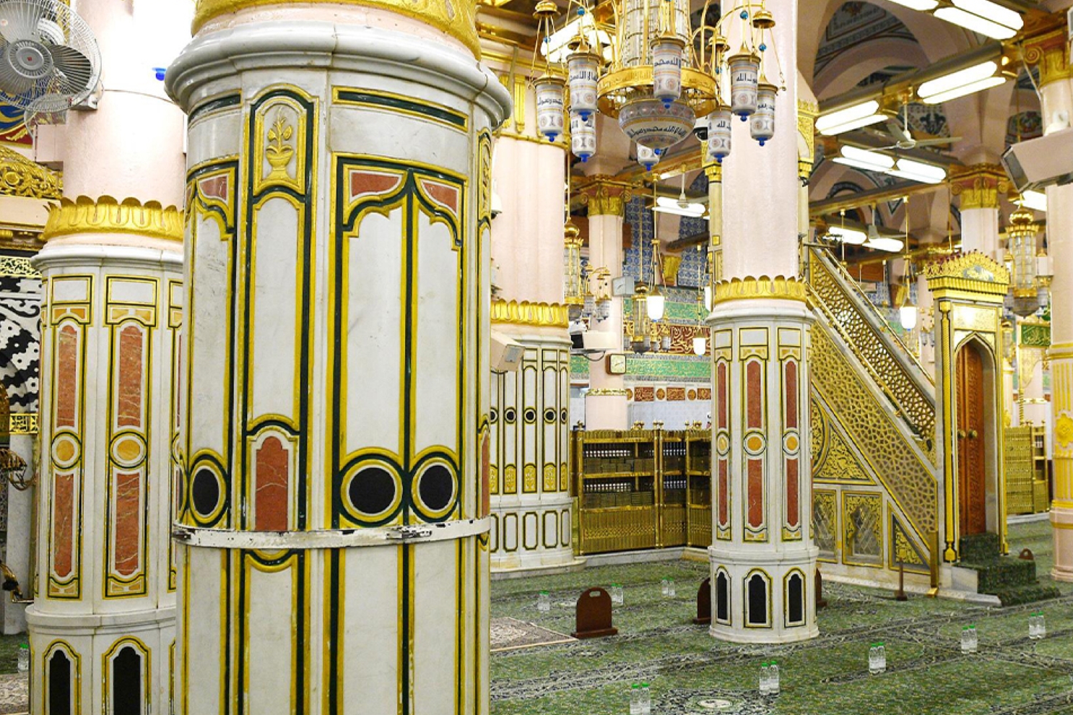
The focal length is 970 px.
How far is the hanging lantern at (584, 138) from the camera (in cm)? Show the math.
Edge pixels: (583, 116), (583, 161)
Actual size ≈ 25.4 cm
Size in pixels = 161 − 116 = 45 px
Distance = focal length × actual size / size in pixels = 970 × 25.4 / 45 = 547.5 cm
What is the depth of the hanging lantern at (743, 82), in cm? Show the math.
Edge pixels: (740, 52), (745, 120)
Actual size ≈ 35.9 cm
Size in pixels = √((745 − 740)² + (120 − 52)²) = 68 px
Distance = focal length × actual size / size in pixels = 970 × 35.9 / 68 = 512.1 cm
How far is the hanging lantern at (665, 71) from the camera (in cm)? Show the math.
Edge pixels: (667, 35), (667, 106)
Actual size ≈ 35.2 cm
Size in pixels = 106 − 35 = 71 px
Distance = focal length × actual size / size in pixels = 970 × 35.2 / 71 = 480.9 cm
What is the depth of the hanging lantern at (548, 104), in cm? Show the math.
Edge pixels: (553, 76), (550, 140)
Actual size ≈ 36.1 cm
Size in pixels = √((553 − 550)² + (140 − 76)²) = 64 px
Distance = focal length × actual size / size in pixels = 970 × 36.1 / 64 = 547.1 cm
